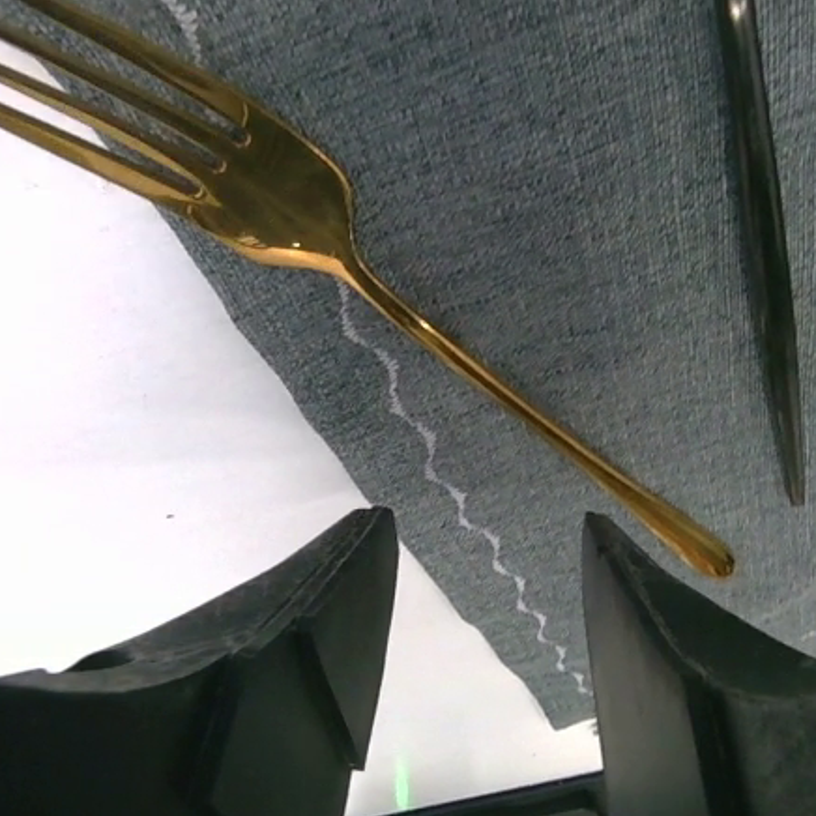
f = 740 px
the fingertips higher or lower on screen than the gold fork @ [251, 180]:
lower
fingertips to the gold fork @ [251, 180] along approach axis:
2.5 centimetres
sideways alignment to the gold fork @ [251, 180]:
left by 3.7 centimetres
